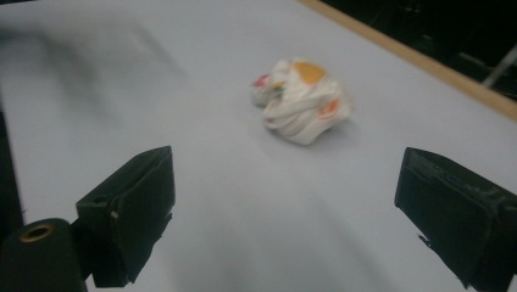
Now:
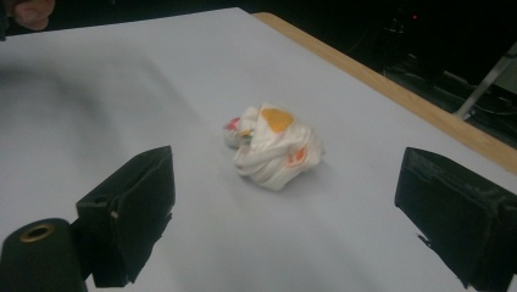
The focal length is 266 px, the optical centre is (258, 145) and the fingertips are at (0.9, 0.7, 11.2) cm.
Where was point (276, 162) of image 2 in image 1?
[308, 114]
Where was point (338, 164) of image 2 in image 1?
[366, 123]
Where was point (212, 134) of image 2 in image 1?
[238, 93]
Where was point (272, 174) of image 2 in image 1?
[303, 127]
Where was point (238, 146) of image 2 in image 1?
[266, 103]
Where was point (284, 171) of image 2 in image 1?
[315, 123]
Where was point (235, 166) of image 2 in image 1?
[265, 119]
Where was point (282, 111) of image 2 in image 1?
[313, 64]
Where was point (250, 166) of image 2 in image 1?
[282, 117]
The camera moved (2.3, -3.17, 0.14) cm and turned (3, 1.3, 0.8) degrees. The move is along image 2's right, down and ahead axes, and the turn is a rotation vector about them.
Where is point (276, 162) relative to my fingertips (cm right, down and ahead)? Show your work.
Same point in image 1: (308, 114)
Lens distortion: small
Corrected for the turn = (308, 114) rotated by (-3, -1.3, -0.8) degrees = (301, 127)
Shift in y = 127 - 162 = -35 px
Pixels from centre = 127 - 145 = -18 px
Depth = (focal length × move down - pixels from centre × move ahead) / shift = (266 × (-3.17) - (-18) × 0.14) / (-35) = (-843.22 - (-2.52)) / (-35) = -840.7 / (-35) = 24.0 cm
Right of the camera = (x - centre x) × depth / focal length = (276 - 258) × 24.0 / 266 = 1.6 cm
Down from the camera = (y - centre y) × depth / focal length = (162 - 145) × 24.0 / 266 = 1.5 cm
From the fingertips = (right, down, depth) - fingertips = (1.6, 1.5, 24.0) - (0.9, 0.7, 11.2) = (0.7, 0.8, 12.8) cm
Would the fingertips close on that exact spot? no
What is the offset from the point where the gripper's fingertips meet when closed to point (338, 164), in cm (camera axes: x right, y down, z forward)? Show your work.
Same point in image 1: (366, 123)
Lens distortion: small
Corrected for the turn = (366, 123) rotated by (-3, -1.3, -0.8) degrees = (358, 136)
Shift in y = 136 - 164 = -28 px
Pixels from centre = 136 - 145 = -9 px
Depth = (focal length × move down - pixels from centre × move ahead) / shift = (266 × (-3.17) - (-9) × 0.14) / (-28) = (-843.22 - (-1.26)) / (-28) = -841.96 / (-28) = 30.1 cm
Right of the camera = (x - centre x) × depth / focal length = (338 - 258) × 30.1 / 266 = 9.1 cm
Down from the camera = (y - centre y) × depth / focal length = (164 - 145) × 30.1 / 266 = 2.1 cm
From the fingertips = (right, down, depth) - fingertips = (9.1, 2.1, 30.1) - (0.9, 0.7, 11.2) = (8.2, 1.4, 18.9) cm
Would the fingertips close on that exact spot? no
